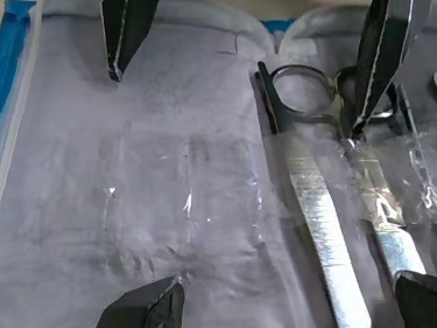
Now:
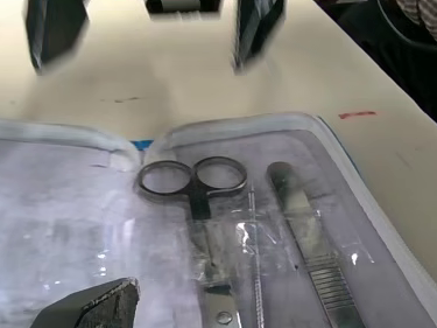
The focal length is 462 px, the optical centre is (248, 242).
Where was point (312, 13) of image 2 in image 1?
out of view
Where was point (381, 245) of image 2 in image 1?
out of view
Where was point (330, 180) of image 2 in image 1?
out of view
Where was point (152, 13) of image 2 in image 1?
out of view
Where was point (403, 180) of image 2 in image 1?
out of view
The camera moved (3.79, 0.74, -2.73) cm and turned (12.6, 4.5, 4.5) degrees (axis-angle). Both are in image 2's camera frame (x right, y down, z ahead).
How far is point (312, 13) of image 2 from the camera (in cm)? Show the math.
Same point in image 1: out of view, so can't triangulate
Estimated depth ≈ 37.4 cm
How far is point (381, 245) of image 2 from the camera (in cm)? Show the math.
Same point in image 1: out of view, so can't triangulate
Estimated depth ≈ 15.7 cm
